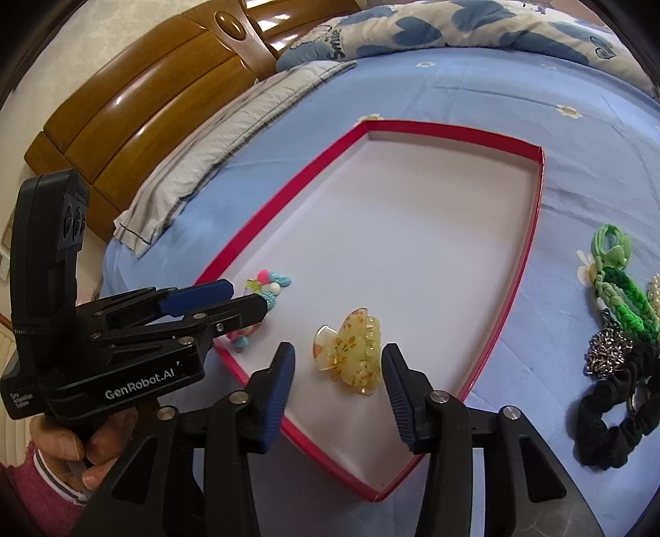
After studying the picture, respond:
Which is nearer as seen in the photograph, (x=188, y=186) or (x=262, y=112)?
(x=188, y=186)

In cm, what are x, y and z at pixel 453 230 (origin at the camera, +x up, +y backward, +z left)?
(3.9, -16.8, -8.6)

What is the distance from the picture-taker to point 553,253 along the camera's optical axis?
128mm

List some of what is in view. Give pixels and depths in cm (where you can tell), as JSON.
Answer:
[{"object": "black scrunchie", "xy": [611, 413]}, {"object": "folded grey blanket", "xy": [208, 148], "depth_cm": 42.1}]

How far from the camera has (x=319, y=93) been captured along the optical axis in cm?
47.7

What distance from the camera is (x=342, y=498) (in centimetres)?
10.2

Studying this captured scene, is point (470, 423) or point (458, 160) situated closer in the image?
point (470, 423)

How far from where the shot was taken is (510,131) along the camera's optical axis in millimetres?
200

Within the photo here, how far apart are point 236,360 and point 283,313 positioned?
0.167ft

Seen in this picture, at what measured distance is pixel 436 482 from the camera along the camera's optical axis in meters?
0.044

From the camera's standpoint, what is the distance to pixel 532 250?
0.136 meters

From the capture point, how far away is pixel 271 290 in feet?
0.626

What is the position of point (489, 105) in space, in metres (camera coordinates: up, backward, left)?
(0.242, -0.235, -0.209)

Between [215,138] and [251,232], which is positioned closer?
[251,232]

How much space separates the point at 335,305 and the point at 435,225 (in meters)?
0.094

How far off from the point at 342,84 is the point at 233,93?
51.1cm

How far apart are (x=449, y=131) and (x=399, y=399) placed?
25.2cm

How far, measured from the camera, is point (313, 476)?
0.376 ft
